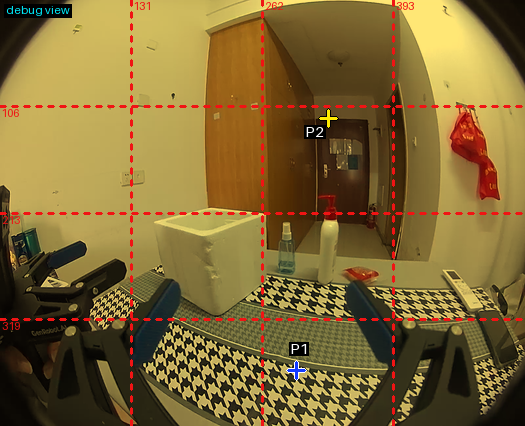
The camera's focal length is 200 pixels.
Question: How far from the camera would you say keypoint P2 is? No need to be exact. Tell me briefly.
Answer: About 134 inches.

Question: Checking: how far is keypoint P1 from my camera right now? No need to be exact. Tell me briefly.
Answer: It's roughly 9 inches from the lens.

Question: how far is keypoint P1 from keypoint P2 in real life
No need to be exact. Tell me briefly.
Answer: Roughly 161 inches.

